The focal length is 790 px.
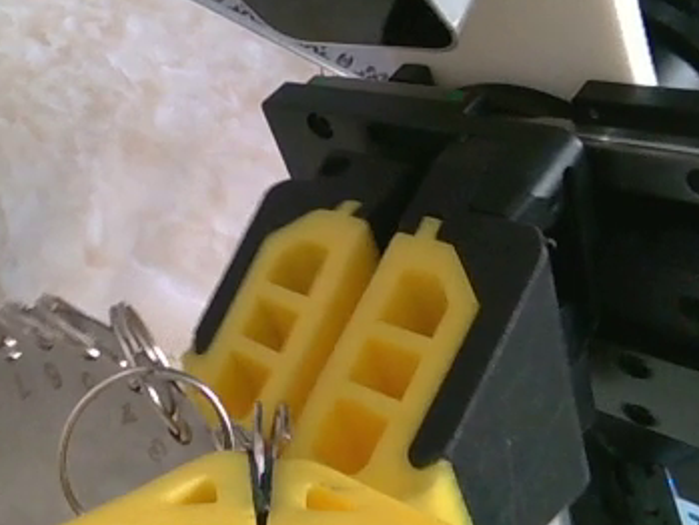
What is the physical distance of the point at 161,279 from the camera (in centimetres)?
35.6

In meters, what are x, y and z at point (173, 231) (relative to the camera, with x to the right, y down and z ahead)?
(-0.086, -0.015, 0.379)

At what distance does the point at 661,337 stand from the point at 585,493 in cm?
28.8

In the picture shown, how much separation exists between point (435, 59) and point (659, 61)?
4.5cm

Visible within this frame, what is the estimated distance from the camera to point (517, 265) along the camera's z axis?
0.121 metres

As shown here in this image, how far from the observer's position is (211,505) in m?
0.079

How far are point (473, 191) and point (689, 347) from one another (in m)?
0.052

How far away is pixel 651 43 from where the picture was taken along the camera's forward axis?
6.49 inches

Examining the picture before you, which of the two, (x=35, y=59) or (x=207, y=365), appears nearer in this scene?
(x=207, y=365)

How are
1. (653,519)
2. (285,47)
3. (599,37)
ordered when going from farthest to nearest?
(285,47), (653,519), (599,37)

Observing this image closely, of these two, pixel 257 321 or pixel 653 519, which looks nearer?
pixel 257 321

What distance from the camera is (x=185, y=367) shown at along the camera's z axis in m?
0.140

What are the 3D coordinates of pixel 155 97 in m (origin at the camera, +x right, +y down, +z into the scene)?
(-0.110, -0.093, 0.432)

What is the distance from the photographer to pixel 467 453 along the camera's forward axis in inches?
4.57

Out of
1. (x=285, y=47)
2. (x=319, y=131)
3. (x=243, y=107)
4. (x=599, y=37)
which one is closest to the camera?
(x=599, y=37)

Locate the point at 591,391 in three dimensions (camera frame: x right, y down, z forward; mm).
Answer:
(48, 25, 165)

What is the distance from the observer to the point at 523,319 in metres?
0.119

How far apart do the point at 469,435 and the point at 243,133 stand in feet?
1.200

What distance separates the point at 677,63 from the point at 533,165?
0.183 ft

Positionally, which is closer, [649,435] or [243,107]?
[649,435]

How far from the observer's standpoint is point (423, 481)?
112 millimetres

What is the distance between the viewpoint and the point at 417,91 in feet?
0.513
